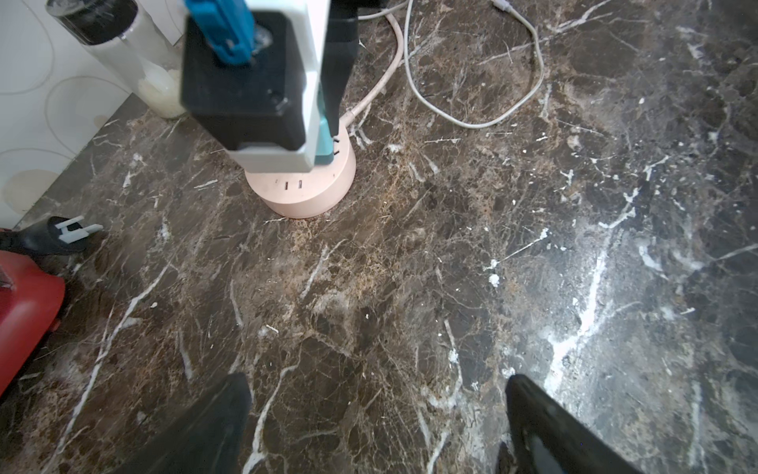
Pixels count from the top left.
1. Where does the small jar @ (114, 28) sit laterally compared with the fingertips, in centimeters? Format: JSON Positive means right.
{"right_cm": -23.7}
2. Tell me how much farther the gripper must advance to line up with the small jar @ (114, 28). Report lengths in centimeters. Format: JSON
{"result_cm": 23.2}
